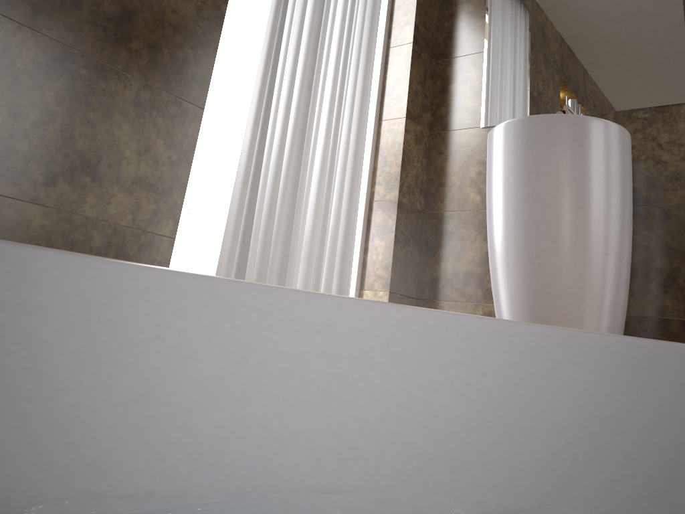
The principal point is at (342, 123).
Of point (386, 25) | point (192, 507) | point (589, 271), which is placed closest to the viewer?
point (192, 507)

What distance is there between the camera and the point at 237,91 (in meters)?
2.95

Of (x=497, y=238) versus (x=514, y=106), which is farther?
(x=514, y=106)

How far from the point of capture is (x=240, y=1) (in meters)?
3.19

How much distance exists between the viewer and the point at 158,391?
1.16 ft

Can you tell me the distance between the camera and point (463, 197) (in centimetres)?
237

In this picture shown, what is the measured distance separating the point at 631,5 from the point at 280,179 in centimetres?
151

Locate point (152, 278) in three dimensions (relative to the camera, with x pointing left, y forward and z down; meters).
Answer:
(0.14, 0.41, 0.11)

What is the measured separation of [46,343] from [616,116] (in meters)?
2.12

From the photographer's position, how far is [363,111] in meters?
2.10

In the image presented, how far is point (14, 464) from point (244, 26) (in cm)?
292

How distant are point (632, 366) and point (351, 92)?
1.64 metres

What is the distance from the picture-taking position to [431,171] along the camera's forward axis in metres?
2.51

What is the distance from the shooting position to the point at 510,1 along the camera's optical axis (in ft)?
8.38

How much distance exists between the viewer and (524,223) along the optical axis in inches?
68.0

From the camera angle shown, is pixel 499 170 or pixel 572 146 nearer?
pixel 572 146

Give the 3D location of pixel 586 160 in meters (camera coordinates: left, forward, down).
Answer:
(-0.73, 1.72, 0.11)

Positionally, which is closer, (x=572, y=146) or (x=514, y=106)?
(x=572, y=146)

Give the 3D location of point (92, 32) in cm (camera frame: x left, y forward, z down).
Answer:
(59, 136, -22)

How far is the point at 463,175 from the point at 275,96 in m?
1.00

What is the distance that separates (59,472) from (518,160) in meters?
1.65

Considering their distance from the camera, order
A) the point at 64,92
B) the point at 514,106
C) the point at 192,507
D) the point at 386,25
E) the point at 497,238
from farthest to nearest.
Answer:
the point at 386,25, the point at 514,106, the point at 497,238, the point at 64,92, the point at 192,507

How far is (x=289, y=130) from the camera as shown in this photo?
5.88 feet
